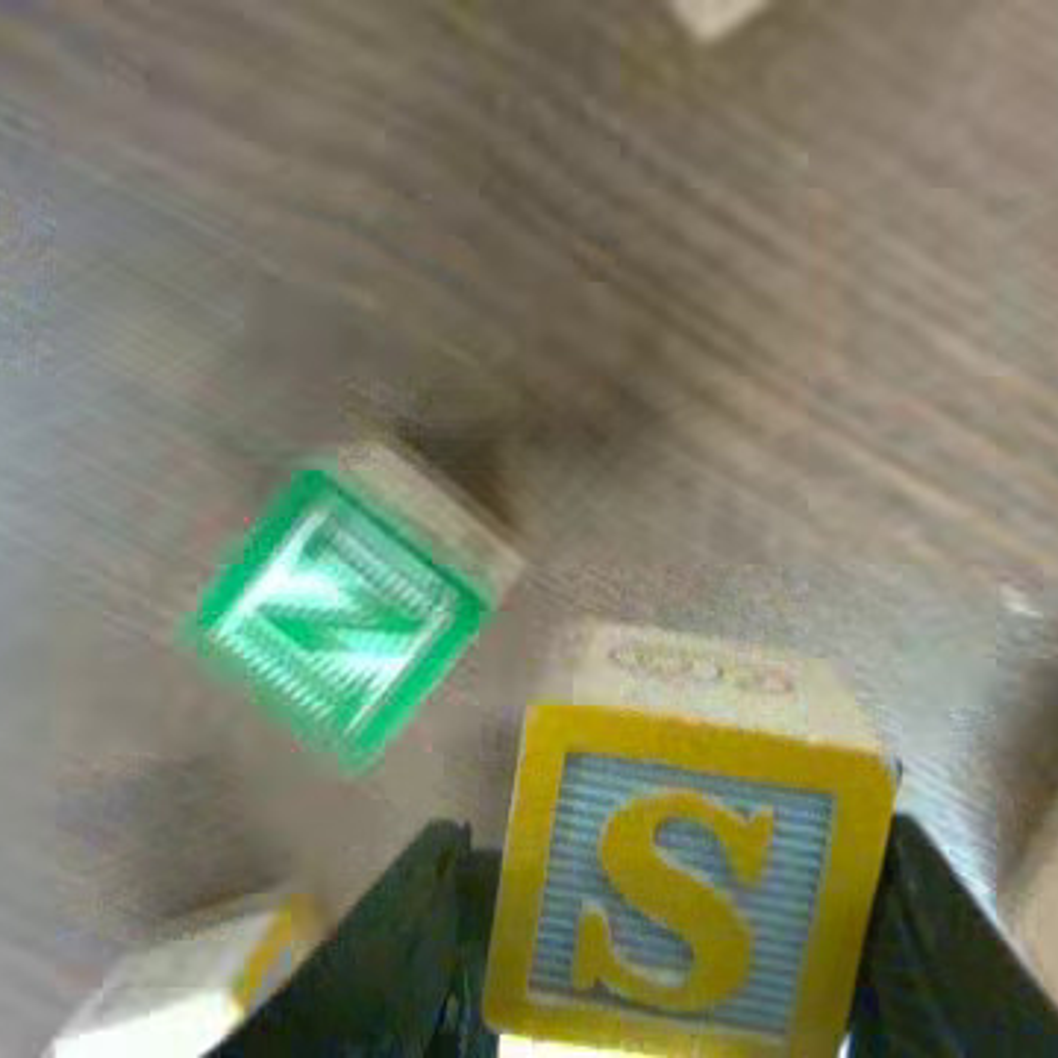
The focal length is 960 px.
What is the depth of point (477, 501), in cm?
14.8
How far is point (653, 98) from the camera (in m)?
0.141
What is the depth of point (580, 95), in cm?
14.1
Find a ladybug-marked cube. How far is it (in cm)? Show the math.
Location: (700, 806)
Edges: (512, 820), (878, 880)
Apparent span = √((878 - 512)² + (880 - 820)²) = 371 px
Actual span ≈ 3.0 cm
Distance from the camera = focal length × actual span / apparent span = 960 × 3.0 / 371 = 7.8 cm
